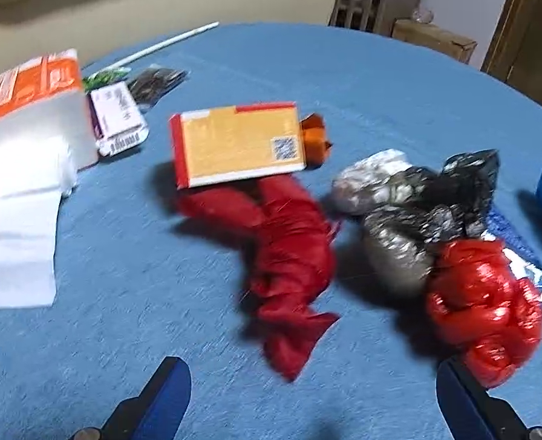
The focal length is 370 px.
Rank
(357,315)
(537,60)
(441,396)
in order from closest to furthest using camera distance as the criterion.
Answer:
1. (441,396)
2. (357,315)
3. (537,60)

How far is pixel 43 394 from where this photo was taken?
0.481 ft

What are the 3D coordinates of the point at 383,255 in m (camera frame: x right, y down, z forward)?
(0.058, 0.018, 0.184)

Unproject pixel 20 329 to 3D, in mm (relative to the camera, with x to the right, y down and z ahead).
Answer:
(-146, 56, 171)

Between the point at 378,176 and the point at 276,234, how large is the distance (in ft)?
0.26

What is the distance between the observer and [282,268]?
173 mm

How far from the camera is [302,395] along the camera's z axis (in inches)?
6.29

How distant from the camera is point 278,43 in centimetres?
52.7

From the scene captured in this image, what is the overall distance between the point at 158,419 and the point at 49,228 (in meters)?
0.17

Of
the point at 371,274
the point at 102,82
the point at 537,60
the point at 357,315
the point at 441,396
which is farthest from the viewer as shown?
the point at 537,60

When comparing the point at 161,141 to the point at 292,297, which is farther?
the point at 161,141

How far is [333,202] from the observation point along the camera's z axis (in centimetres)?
26.2

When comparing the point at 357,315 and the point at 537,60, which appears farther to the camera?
the point at 537,60

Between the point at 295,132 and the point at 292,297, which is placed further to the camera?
the point at 295,132

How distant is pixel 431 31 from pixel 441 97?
1.89 m

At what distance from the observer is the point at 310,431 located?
147mm

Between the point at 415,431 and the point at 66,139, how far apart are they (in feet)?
0.97

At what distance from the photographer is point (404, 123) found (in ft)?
1.21

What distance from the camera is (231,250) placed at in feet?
0.73

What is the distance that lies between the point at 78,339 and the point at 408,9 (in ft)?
8.10

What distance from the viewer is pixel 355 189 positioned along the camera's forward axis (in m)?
0.23

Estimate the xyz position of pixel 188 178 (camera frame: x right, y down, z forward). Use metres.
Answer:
(-0.049, -0.025, 0.218)

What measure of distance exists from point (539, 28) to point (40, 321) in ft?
8.84
